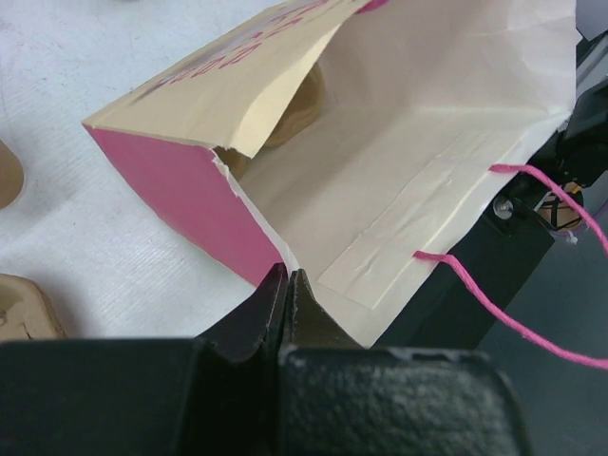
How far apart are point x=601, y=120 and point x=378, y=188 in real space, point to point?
The distance is about 10.2 inches.
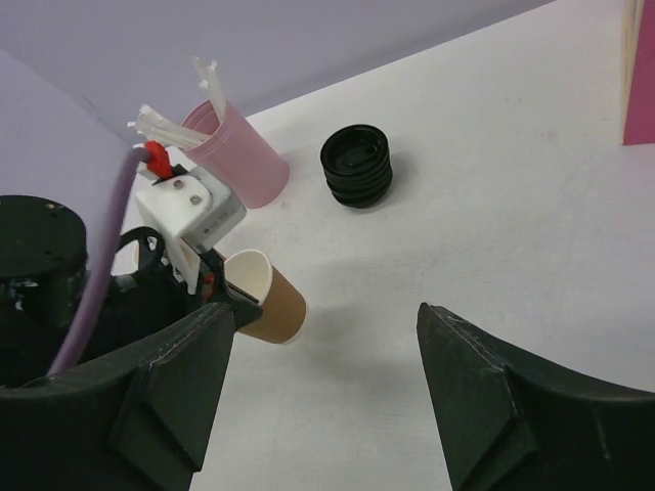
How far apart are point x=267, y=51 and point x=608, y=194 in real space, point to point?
The distance is about 23.2 inches.
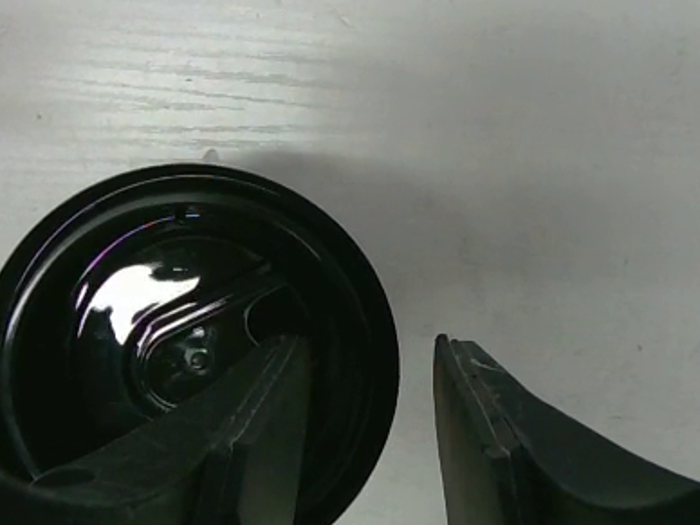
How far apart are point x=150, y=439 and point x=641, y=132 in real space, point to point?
The distance is about 6.9 inches.
